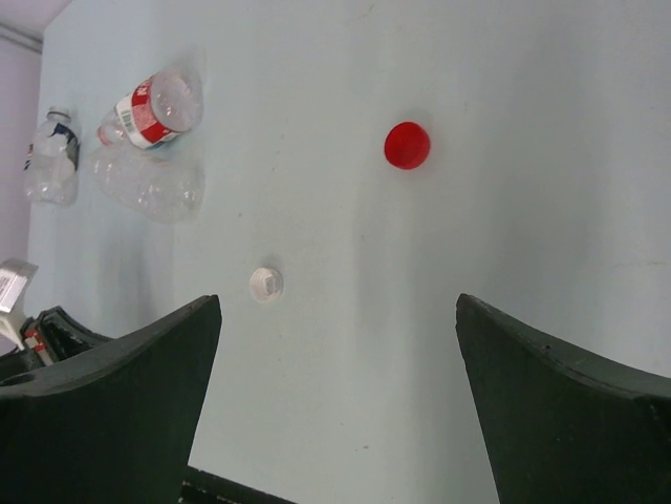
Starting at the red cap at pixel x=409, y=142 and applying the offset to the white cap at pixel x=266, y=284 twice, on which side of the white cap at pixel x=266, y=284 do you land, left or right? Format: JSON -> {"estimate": "left"}
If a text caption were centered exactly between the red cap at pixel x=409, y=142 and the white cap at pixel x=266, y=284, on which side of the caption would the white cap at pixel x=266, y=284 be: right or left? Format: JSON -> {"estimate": "left"}
